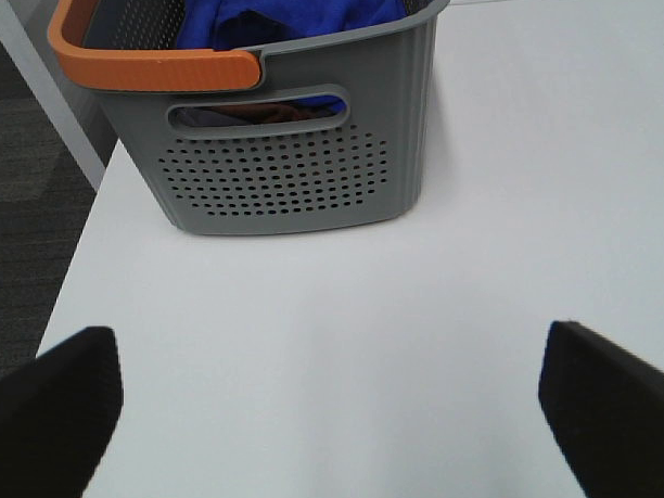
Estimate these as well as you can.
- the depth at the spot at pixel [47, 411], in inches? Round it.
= 4
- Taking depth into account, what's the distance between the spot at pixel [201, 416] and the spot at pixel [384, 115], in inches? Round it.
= 10
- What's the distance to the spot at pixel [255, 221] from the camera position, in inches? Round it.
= 18
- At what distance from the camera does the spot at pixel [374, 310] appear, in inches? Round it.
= 16
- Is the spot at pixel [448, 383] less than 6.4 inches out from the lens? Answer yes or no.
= no
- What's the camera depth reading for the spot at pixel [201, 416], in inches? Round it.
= 15
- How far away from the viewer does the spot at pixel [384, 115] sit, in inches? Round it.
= 14
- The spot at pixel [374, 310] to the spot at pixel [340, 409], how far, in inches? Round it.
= 3
